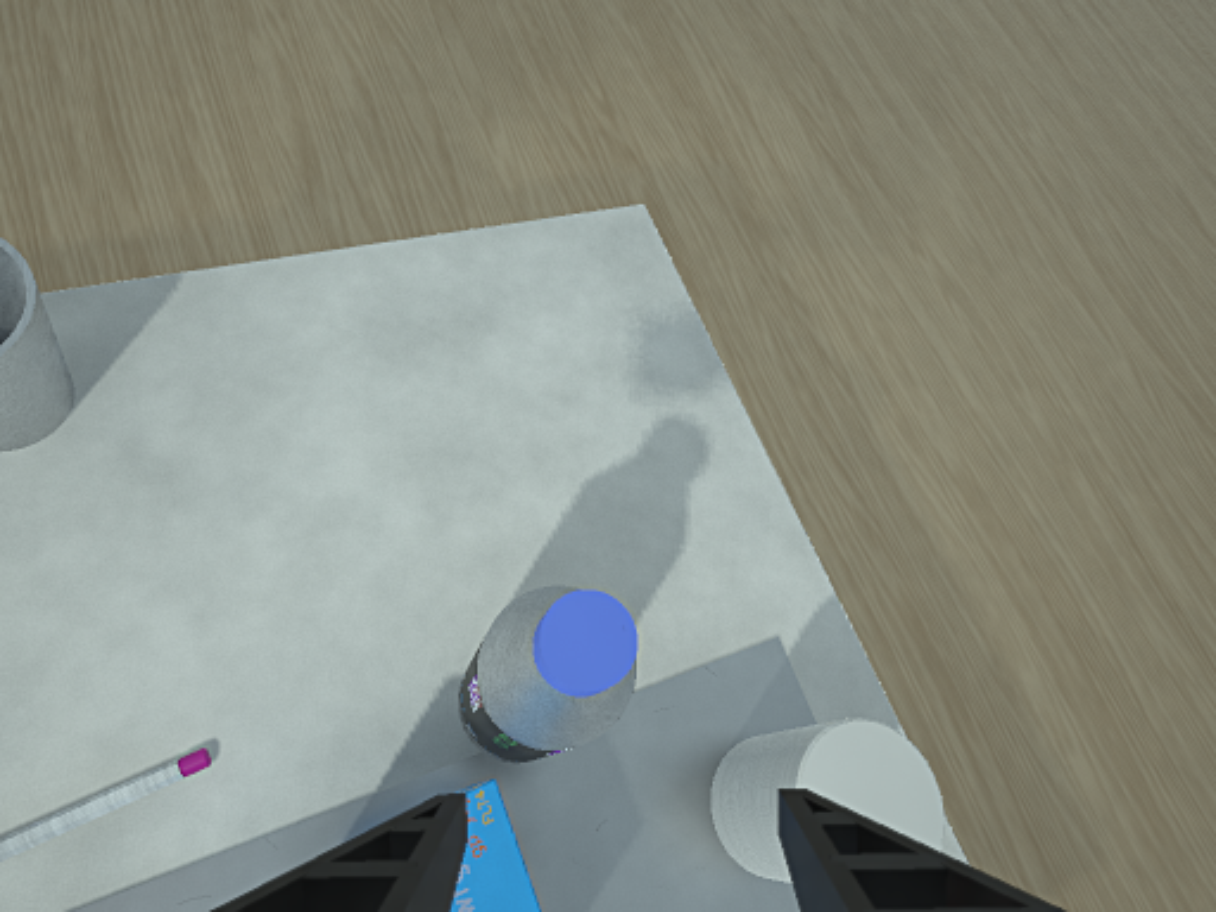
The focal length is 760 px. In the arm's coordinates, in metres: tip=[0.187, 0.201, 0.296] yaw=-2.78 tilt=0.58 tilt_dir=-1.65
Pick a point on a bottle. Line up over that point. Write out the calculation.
Bottle: pixel (566, 656)
Spot straight below the gripper: (482, 809)
Offset right in the image ≈ 0.008 m
Offset up in the image ≈ 0.041 m
Image right, in the arm's axes = (cos(yaw), sin(yaw)) = (cos(-2.78), sin(-2.78)) = (-0.935, -0.354)
Image up, in the arm's axes = (-sin(yaw), cos(yaw)) = (0.354, -0.935)
Move = offset right × image right + offset up × image up = 0.008 × (-0.935, -0.354) + 0.041 × (0.354, -0.935) = (0.007, -0.041) m
New position = tip + move = (0.187, 0.201) + (0.007, -0.041) = (0.194, 0.160) m
Length of the move = √(0.007² + (-0.041)²) = 0.042 m
Lined up to begin with (within 0.02 m)? 0.042 ≥ 0.02, so no
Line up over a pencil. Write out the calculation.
Pencil: pixel (103, 803)
Spot straight below the gripper: (482, 809)
Offset right in the image ≈ -0.146 m
Offset up in the image ≈ 0.005 m
Image right, in the arm's axes = (cos(yaw), sin(yaw)) = (cos(-2.78), sin(-2.78)) = (-0.935, -0.354)
Image up, in the arm's axes = (-sin(yaw), cos(yaw)) = (0.354, -0.935)
Move = offset right × image right + offset up × image up = -0.146 × (-0.935, -0.354) + 0.005 × (0.354, -0.935) = (0.138, 0.047) m
New position = tip + move = (0.187, 0.201) + (0.138, 0.047) = (0.325, 0.248) m
Length of the move = √(0.138² + 0.047²) = 0.146 m
Lined up to begin with (within 0.02 m)? 0.146 ≥ 0.02, so no
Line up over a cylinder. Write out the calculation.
Cylinder: pixel (830, 768)
Spot straight below the gripper: (482, 809)
Offset right in the image ≈ 0.121 m
Offset up in the image ≈ 0.012 m
Image right, in the arm's axes = (cos(yaw), sin(yaw)) = (cos(-2.78), sin(-2.78)) = (-0.935, -0.354)
Image up, in the arm's axes = (-sin(yaw), cos(yaw)) = (0.354, -0.935)
Move = offset right × image right + offset up × image up = 0.121 × (-0.935, -0.354) + 0.012 × (0.354, -0.935) = (-0.109, -0.054) m
New position = tip + move = (0.187, 0.201) + (-0.109, -0.054) = (0.078, 0.147) m
Length of the move = √((-0.109)² + (-0.054)²) = 0.122 m
Lined up to begin with (within 0.02 m)? 0.122 ≥ 0.02, so no
